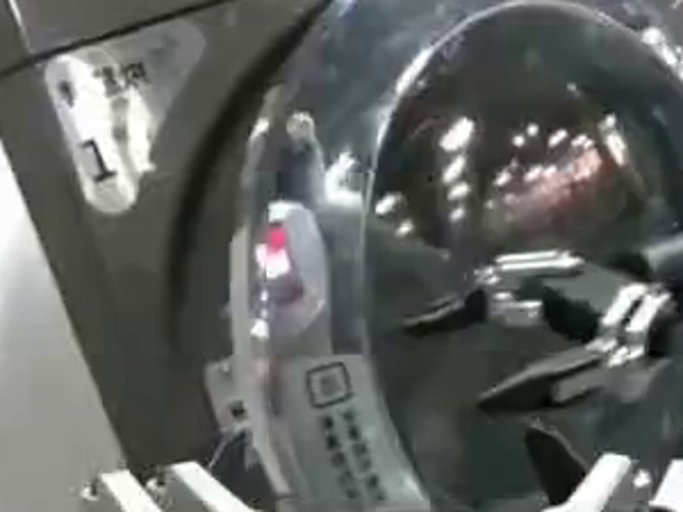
closer one? pixel (613, 358) / pixel (185, 48) Answer: pixel (613, 358)
If you measured straight from pixel (144, 14) to pixel (176, 353) with a ruler, what would you get? Answer: approximately 256 millimetres
From the camera, how far is pixel (176, 353)? Answer: approximately 580 millimetres
What's the depth of pixel (233, 71) in this frame? Answer: approximately 580 millimetres
Let me know the depth of pixel (155, 162). Answer: approximately 569 millimetres
What's the depth of pixel (144, 14) in this frame? Answer: approximately 566 millimetres
Could you estimate how far pixel (183, 399) is from the camera? Answer: approximately 579 millimetres
